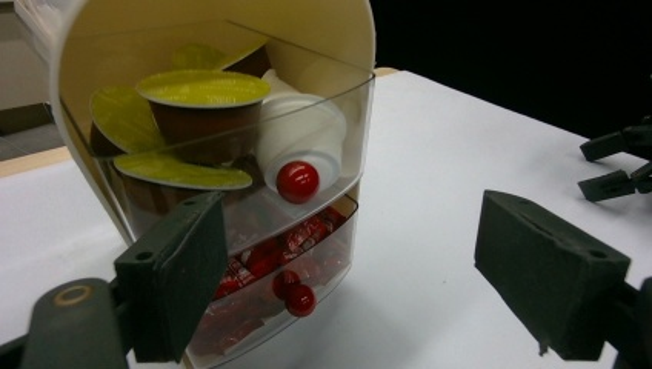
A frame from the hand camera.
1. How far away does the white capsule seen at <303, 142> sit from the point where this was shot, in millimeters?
Around 146 mm.
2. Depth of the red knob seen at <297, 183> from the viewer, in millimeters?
Around 127 mm.
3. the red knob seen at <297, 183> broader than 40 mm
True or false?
False.
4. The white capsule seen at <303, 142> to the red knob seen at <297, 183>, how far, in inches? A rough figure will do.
Around 1 in.
